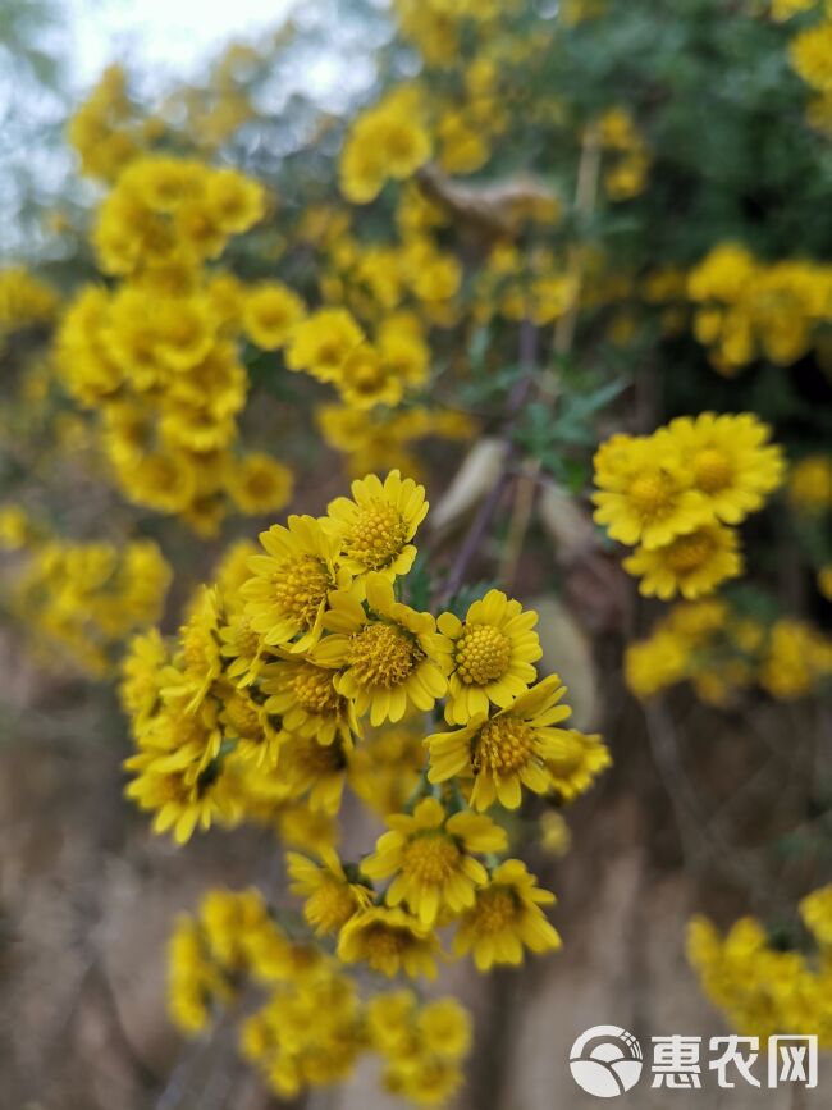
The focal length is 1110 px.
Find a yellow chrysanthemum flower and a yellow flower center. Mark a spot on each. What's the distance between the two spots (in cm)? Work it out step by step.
Yellow chrysanthemum flower: pixel (383, 652), depth ≈ 16.7 cm
Yellow flower center: pixel (383, 656), depth ≈ 16.7 cm
Difference across the image ≈ 0.1 cm
Depth difference = 16.7 - 16.7 = 0.0 cm
Distance = √(difference across the image² + depth difference²) = √(0.1² + 0.0²) = 0.1 cm
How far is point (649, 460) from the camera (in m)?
0.198
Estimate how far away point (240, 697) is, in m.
0.178
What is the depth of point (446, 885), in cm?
17.3
